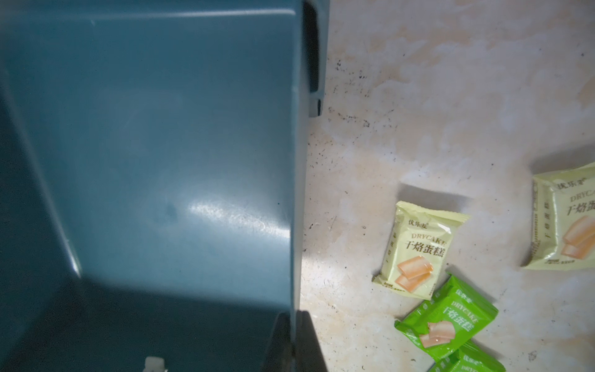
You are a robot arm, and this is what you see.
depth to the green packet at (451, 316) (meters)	0.188
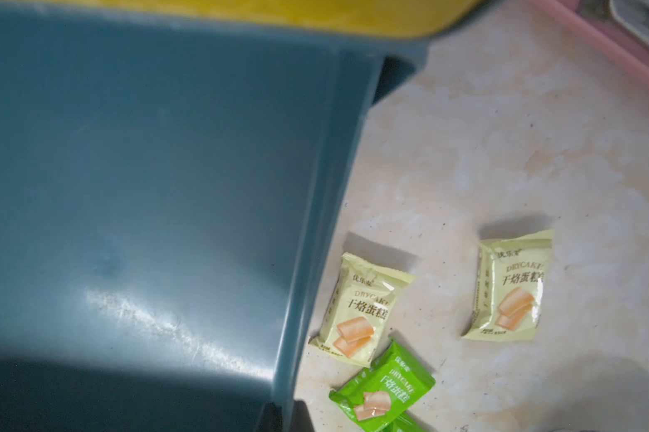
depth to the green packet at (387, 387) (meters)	0.228
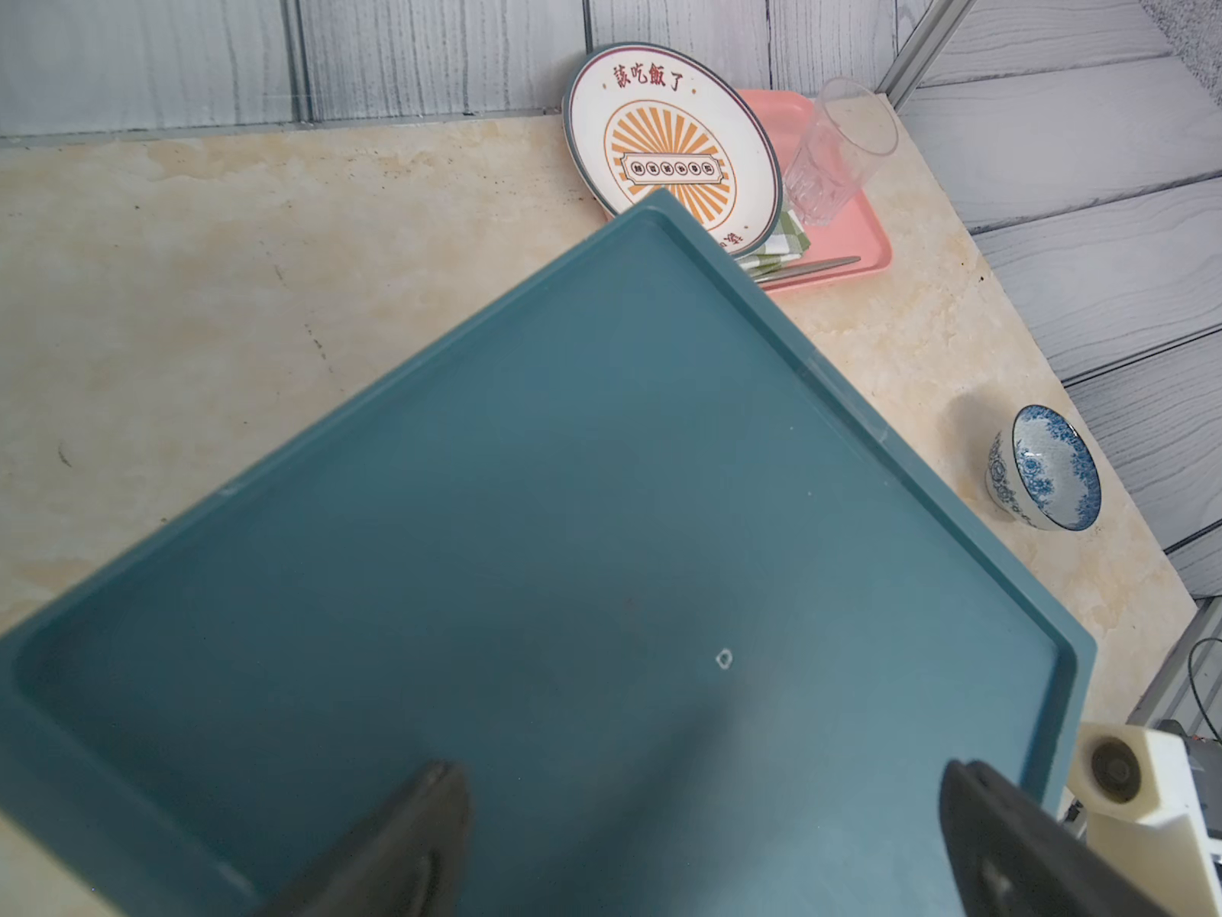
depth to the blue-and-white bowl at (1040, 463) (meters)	0.515
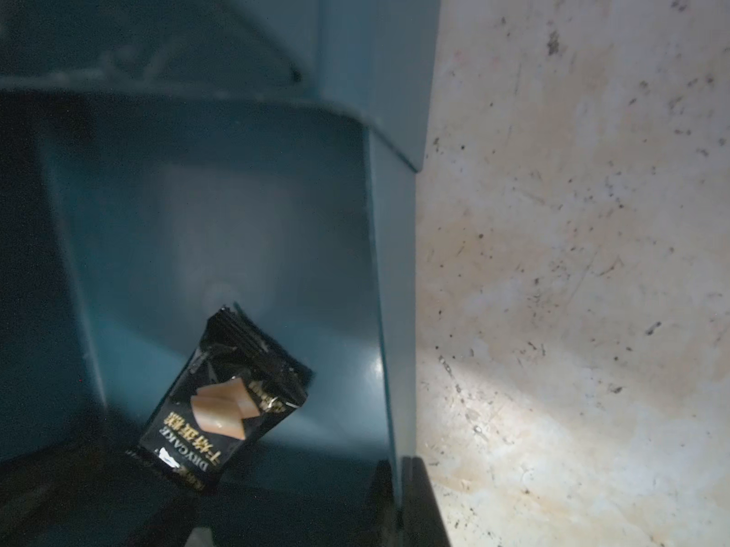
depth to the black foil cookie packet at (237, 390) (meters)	0.134
